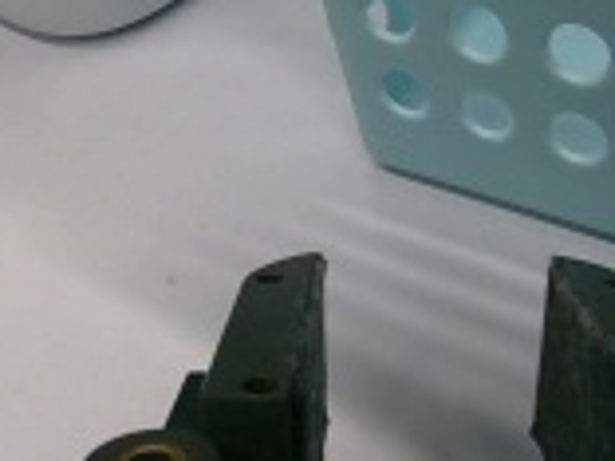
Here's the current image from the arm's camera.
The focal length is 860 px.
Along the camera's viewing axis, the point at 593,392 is 80 millimeters out.
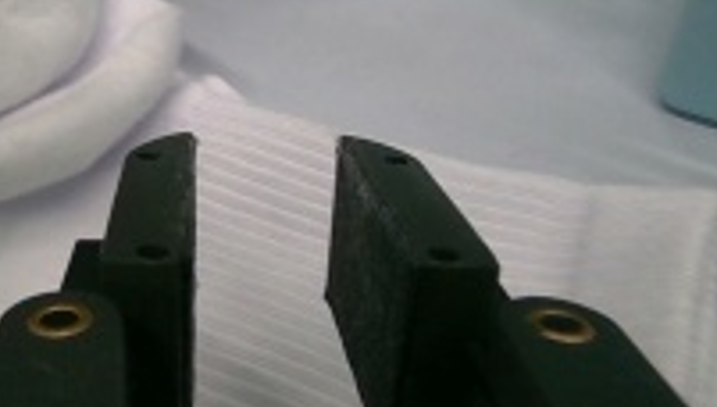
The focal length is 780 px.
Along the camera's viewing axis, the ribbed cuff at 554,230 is 163 millimeters out.
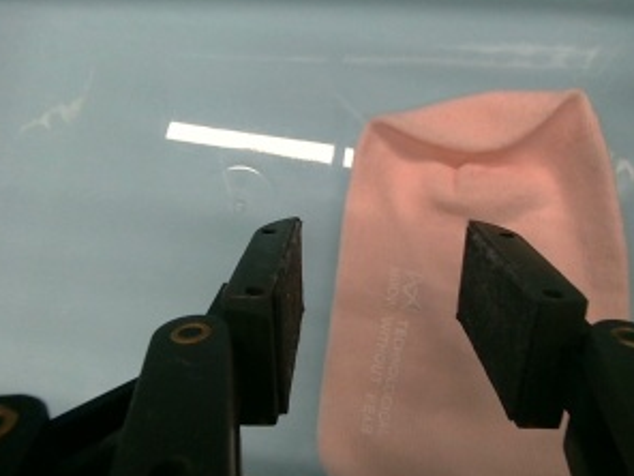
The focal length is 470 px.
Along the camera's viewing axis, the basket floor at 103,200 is 161 millimeters out.
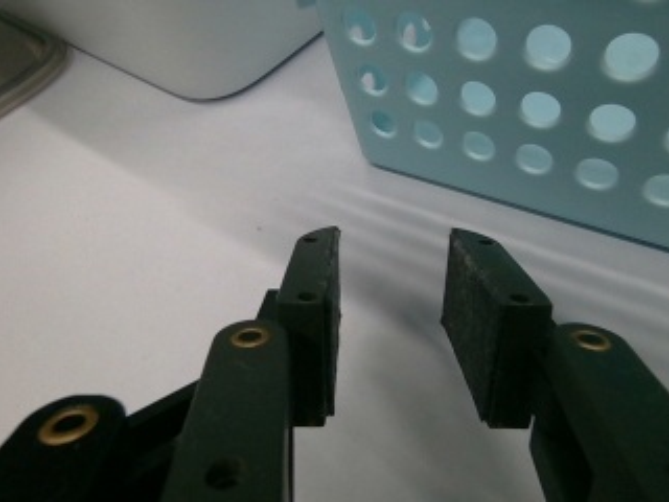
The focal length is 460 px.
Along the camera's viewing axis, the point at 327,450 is 108 millimeters out.
